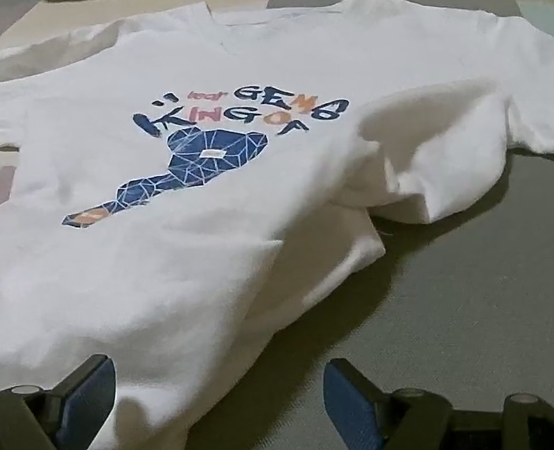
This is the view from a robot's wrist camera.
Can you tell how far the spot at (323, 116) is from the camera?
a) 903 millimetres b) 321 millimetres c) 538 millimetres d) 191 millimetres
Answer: b) 321 millimetres
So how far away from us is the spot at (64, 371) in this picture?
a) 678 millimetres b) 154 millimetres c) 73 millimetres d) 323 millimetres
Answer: b) 154 millimetres
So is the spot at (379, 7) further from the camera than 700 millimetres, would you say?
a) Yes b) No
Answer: b) No
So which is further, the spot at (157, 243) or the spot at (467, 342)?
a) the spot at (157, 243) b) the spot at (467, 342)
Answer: b) the spot at (467, 342)
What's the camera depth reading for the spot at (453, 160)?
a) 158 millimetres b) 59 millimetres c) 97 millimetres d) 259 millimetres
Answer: d) 259 millimetres
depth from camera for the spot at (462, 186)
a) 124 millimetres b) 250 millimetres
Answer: b) 250 millimetres
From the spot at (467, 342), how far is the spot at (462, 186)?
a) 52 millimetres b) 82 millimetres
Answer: b) 82 millimetres
